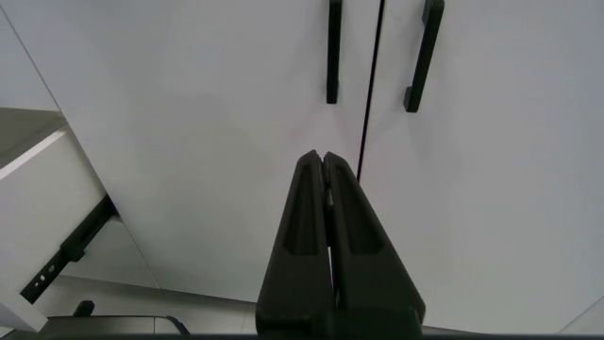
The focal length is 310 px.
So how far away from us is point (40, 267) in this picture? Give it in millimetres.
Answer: 422
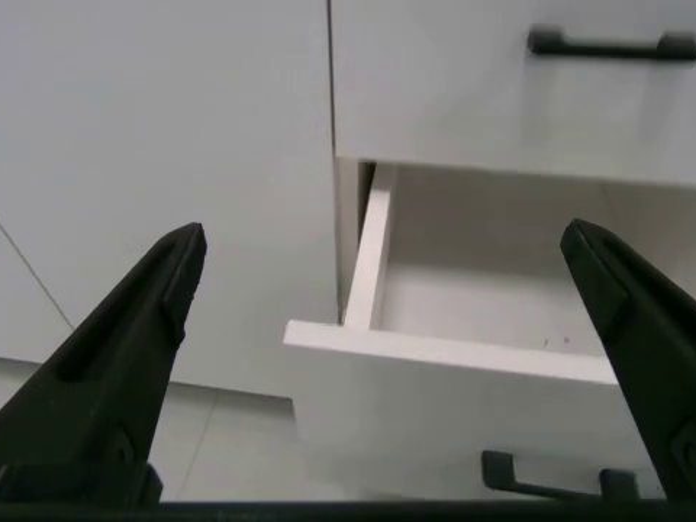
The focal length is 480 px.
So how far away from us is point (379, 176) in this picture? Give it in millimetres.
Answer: 442
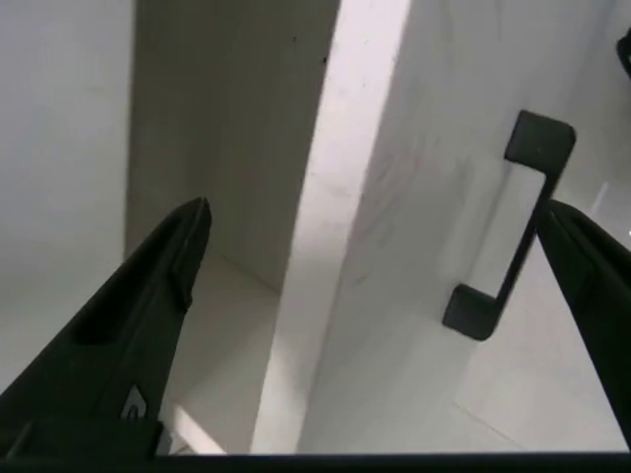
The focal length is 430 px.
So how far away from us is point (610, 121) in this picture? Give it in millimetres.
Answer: 463
